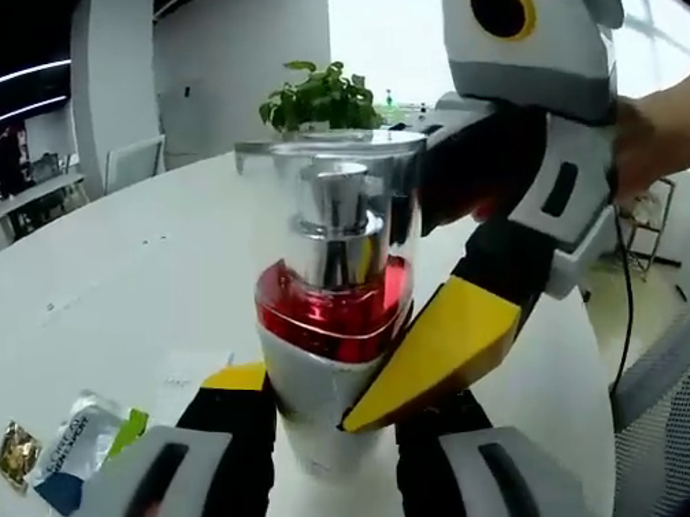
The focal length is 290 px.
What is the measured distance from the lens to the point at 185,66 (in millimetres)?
2383

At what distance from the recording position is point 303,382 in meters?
0.074

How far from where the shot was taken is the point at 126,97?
1783mm

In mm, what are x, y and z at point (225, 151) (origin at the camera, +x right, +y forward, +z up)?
(-1278, 2756, 1139)

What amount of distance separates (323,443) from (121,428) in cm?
17.3

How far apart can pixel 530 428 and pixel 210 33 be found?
355.5cm

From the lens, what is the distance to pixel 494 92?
0.329ft

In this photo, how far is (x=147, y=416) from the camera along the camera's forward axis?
6.00 inches

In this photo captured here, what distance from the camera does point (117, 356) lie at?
19.7 cm

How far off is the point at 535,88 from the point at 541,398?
20.7cm

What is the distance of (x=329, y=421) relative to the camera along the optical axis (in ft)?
0.259

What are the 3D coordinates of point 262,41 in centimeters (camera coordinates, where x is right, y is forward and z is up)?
(-75.6, 207.6, 202.8)

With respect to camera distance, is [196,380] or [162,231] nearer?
[196,380]

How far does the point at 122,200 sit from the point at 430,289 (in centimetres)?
83.8

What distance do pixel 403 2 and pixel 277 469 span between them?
2.654 metres

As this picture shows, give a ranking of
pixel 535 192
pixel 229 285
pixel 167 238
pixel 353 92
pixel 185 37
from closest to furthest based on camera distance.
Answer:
pixel 535 192 < pixel 229 285 < pixel 167 238 < pixel 353 92 < pixel 185 37

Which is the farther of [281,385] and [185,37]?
[185,37]

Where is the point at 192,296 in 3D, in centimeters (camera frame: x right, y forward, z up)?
(-16.8, 28.8, -4.4)

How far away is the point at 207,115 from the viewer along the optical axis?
8.548 feet

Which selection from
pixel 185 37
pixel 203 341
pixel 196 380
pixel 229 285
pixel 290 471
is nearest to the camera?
pixel 290 471

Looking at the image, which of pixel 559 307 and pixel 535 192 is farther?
pixel 559 307

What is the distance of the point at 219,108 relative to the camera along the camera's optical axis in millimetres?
2531

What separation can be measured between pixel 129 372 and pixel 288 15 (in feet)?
9.420
